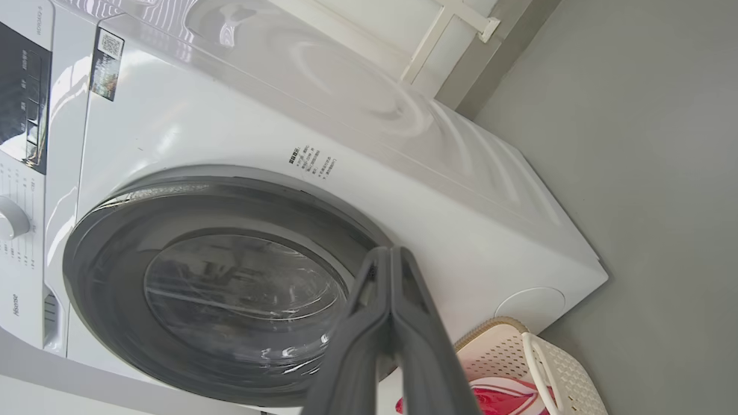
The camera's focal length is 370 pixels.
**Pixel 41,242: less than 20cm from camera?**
no

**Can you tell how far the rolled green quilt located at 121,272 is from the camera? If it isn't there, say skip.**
skip

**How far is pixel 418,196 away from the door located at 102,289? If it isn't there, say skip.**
About 41.5cm, straight-line.

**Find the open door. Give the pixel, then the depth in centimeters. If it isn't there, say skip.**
skip

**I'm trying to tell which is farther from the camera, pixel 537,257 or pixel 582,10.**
The farther one is pixel 582,10.

